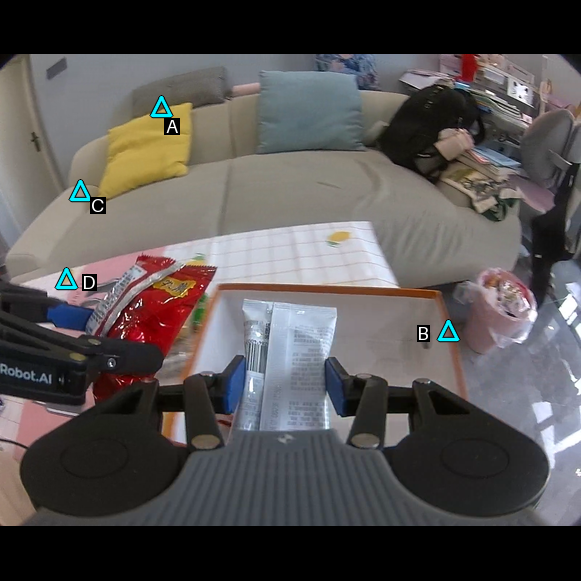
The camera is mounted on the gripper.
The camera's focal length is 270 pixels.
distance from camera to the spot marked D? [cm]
60.9
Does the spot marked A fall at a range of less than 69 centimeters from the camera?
no
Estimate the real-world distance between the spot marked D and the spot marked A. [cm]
93.1
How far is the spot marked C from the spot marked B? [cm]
156.8
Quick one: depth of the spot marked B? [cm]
27.4
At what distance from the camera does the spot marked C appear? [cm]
102.1
